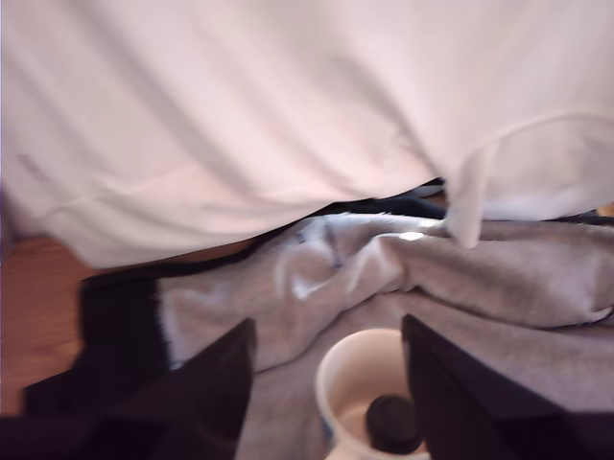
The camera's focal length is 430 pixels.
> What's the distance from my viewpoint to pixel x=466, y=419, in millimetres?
It's about 81 mm away.
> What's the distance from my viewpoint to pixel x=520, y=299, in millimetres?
It's about 512 mm away.
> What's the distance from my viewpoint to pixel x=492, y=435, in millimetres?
It's about 71 mm away.
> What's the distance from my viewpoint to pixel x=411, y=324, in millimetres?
It's about 121 mm away.
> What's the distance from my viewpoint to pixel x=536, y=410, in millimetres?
It's about 73 mm away.
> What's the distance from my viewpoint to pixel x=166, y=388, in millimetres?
It's about 90 mm away.
